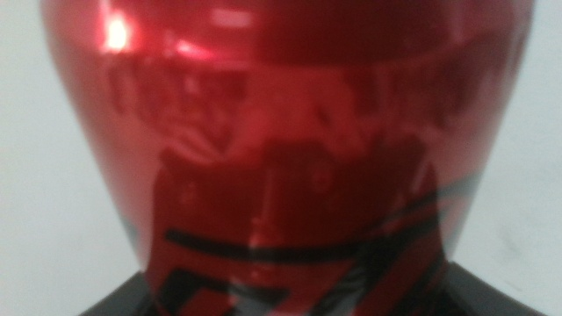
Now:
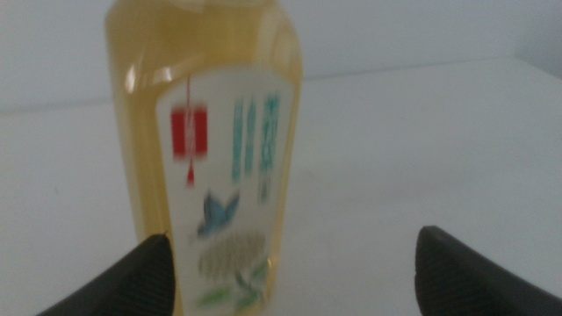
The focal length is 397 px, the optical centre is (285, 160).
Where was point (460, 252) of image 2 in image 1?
on the gripper
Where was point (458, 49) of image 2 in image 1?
out of view
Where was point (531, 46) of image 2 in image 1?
out of view
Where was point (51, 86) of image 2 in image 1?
out of view
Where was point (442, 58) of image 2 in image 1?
out of view
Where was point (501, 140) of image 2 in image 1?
out of view
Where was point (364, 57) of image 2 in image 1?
out of view
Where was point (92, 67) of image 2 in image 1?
out of view
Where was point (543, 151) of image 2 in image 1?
out of view
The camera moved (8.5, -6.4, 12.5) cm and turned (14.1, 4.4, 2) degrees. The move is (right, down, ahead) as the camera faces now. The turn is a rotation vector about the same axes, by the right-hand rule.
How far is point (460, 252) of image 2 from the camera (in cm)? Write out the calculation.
In image 1: it moves with the camera, so can't triangulate
Depth by eye ≈ 9.7 cm
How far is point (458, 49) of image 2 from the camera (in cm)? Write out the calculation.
In image 1: out of view, so can't triangulate
Depth by eye ≈ 47.0 cm
